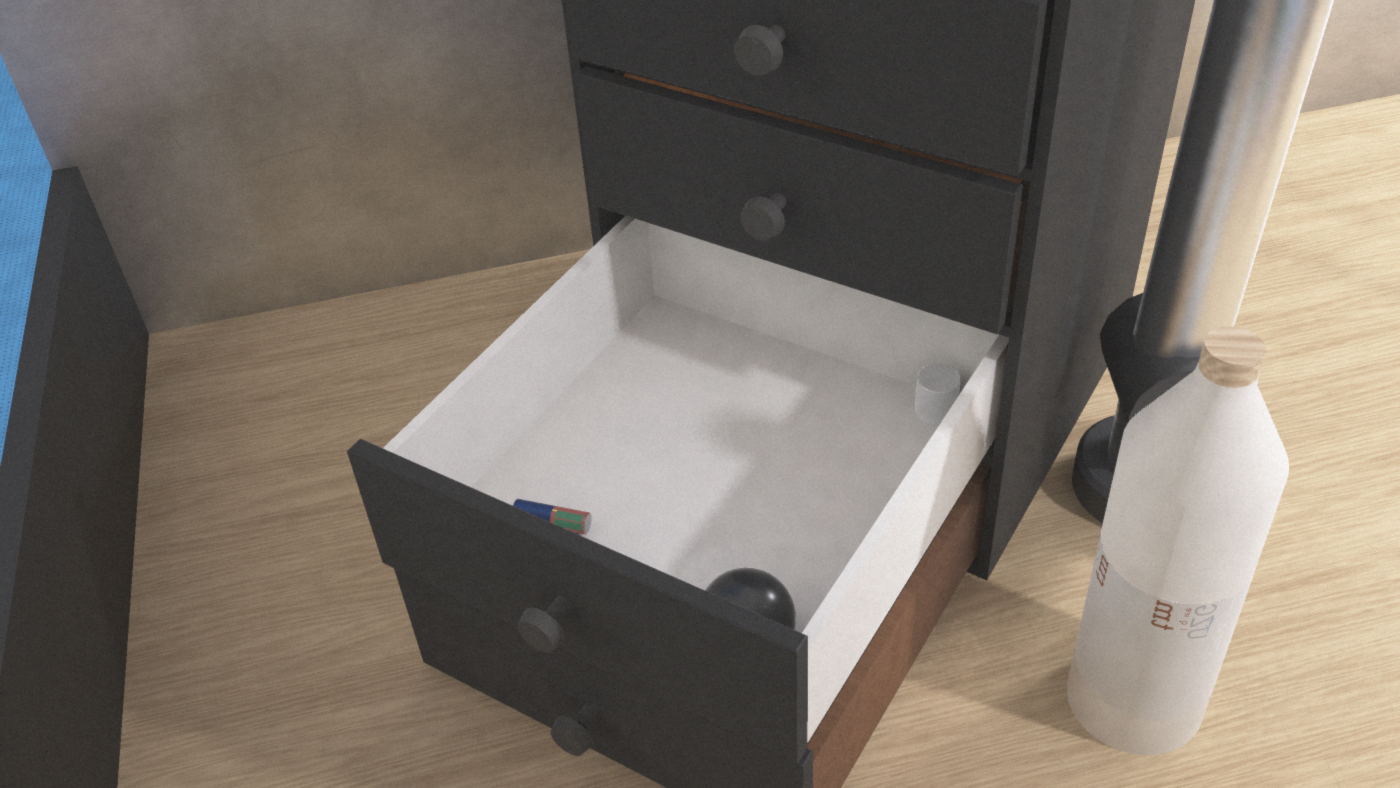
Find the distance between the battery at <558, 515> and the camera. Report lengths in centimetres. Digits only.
87.1
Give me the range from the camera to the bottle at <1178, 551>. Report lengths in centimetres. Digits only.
74.9
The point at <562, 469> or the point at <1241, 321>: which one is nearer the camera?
point at <562, 469>
